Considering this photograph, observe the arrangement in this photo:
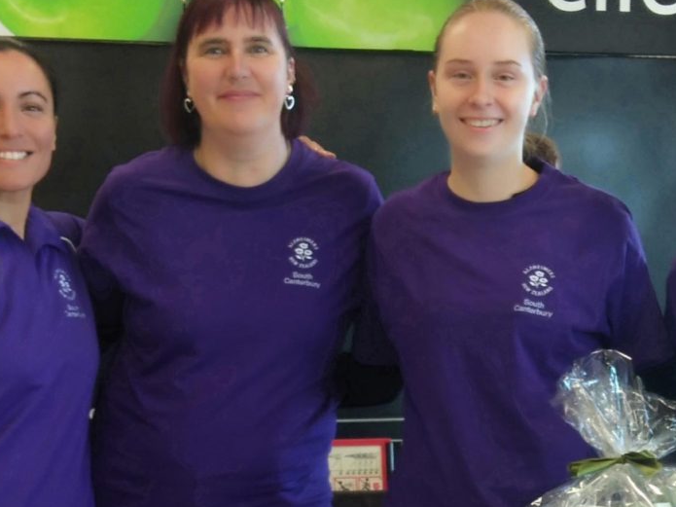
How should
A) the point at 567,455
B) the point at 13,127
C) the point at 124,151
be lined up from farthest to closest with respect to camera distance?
the point at 124,151 → the point at 13,127 → the point at 567,455

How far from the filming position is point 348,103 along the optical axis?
9.09 ft

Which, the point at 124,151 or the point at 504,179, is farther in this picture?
the point at 124,151

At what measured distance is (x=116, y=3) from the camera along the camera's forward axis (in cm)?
276

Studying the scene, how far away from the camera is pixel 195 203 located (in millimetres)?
1865

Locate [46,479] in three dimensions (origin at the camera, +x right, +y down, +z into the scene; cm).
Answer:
(-51, 40, 175)

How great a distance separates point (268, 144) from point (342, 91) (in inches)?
36.1

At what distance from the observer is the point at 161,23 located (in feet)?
9.08

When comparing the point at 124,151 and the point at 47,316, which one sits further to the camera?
the point at 124,151

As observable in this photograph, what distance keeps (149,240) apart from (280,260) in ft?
0.83

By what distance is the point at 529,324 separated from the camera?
5.12 feet

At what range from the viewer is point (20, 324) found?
1747 millimetres

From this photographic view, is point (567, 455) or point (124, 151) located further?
point (124, 151)

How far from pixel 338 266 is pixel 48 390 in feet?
1.86

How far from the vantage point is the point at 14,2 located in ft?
9.01

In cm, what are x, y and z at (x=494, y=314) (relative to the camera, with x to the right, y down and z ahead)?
(26, 10, 157)

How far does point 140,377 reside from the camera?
1.85 meters

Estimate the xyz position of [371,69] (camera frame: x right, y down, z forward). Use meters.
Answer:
(0.10, -0.53, 2.76)

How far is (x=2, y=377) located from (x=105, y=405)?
10.8 inches

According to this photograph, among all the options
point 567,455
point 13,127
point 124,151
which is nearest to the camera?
point 567,455

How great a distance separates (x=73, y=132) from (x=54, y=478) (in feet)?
4.07

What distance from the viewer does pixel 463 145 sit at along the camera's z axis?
1655 mm

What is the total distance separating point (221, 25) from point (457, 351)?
78 cm
